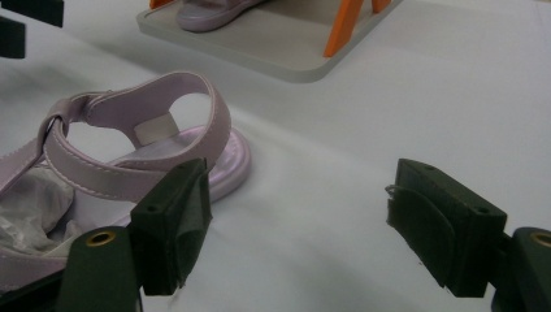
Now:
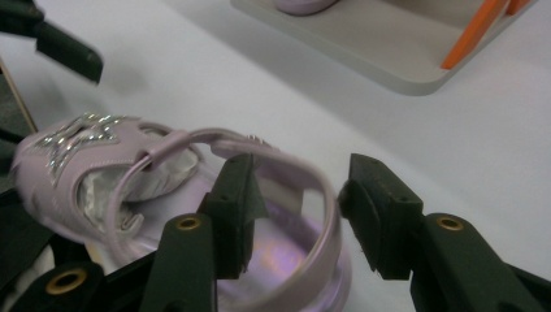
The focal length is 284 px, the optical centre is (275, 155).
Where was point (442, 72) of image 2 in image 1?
[325, 60]
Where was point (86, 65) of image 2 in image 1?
moved
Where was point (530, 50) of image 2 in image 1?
[395, 38]
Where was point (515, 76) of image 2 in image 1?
[385, 58]
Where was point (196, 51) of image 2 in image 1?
[105, 73]
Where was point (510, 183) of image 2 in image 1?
[384, 137]
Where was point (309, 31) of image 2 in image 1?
[211, 43]
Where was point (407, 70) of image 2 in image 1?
[297, 63]
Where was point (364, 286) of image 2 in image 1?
[267, 241]
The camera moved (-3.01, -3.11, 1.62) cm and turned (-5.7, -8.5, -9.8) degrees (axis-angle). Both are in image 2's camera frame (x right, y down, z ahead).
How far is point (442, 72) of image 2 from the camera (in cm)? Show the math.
In image 1: (325, 60)
Lens distortion: small
Without the rotation = (325, 60) rotated by (5.7, 8.5, 9.8) degrees = (392, 37)
Parallax in x = 392 - 442 = -50 px
Pixels from centre = 392 - 275 = 117 px
Depth = (focal length × move right - pixels from centre × move ahead) / parallax = (284 × (-3.01) - 117 × 1.62) / (-50) = (-854.84 - 189.54) / (-50) = -1044.38 / (-50) = 20.9 cm
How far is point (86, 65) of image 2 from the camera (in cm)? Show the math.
In image 1: it moved, so can't triangulate
Depth by eye ≈ 18.7 cm
